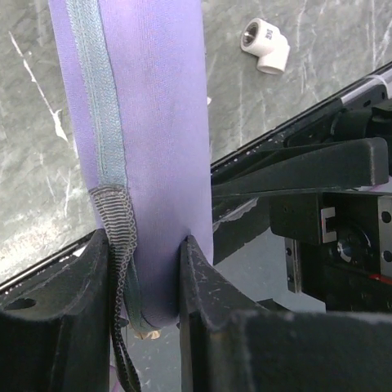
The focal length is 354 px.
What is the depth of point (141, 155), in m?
0.117
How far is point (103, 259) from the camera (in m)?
0.112
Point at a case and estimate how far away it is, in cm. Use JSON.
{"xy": [148, 122], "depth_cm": 11.5}
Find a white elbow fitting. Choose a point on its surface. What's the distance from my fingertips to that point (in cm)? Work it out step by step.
Where the fingertips would meet: pixel (153, 239), depth ≈ 14.9 cm
White elbow fitting: pixel (266, 45), depth ≈ 40.5 cm
Ahead = object depth - fingertip depth = 40.5 - 14.9 = 25.6 cm
Right of the fingertips ≈ 12.0 cm
Down from the fingertips ≈ -19.3 cm
Total distance = √(ahead² + right² + down²) = √(25.6² + 12.0² + (-19.3)²) = 34.2 cm
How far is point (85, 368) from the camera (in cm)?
7.8
